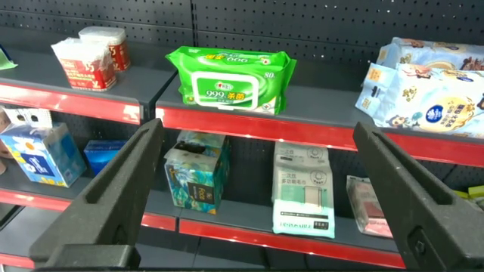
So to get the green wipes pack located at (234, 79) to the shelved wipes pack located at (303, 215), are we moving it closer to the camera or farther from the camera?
farther
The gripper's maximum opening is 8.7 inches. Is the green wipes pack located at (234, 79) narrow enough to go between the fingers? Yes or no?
Yes.
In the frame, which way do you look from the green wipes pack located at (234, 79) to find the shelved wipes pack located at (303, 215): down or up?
down
